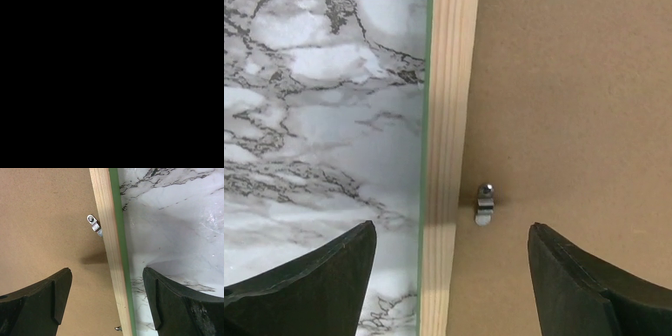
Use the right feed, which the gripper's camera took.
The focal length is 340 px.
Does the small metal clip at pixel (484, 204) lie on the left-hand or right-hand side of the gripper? Hmm, right.
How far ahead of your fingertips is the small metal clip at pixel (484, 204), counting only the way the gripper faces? 2.1 centimetres from the fingertips.
